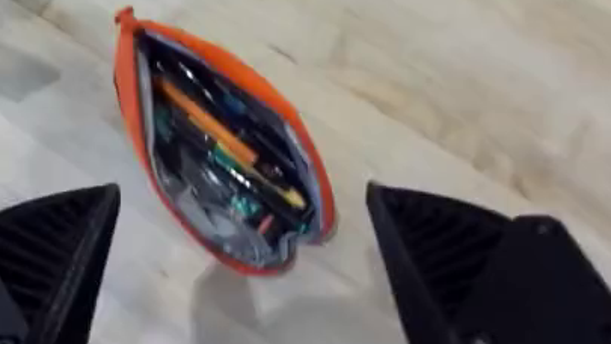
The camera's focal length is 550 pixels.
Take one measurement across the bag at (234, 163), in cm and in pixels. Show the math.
Real span ≈ 22.6 cm
Edges: (123, 9), (297, 250)
Span in pixels = √((297 − 123)² + (250 − 9)²) = 297 px
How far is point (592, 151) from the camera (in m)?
0.448
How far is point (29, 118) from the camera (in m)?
0.487
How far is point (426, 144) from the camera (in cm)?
45.8
